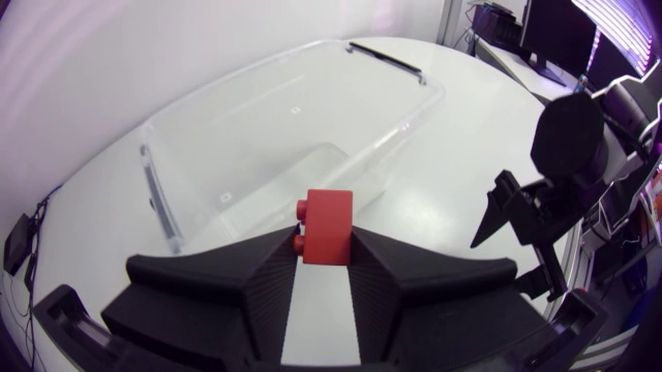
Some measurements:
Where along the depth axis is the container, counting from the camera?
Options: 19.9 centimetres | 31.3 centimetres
31.3 centimetres

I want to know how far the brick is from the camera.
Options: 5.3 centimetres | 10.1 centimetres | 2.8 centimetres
10.1 centimetres

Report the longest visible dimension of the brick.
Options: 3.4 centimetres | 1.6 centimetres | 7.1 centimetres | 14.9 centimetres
3.4 centimetres

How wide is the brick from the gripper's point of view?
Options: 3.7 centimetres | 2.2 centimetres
2.2 centimetres

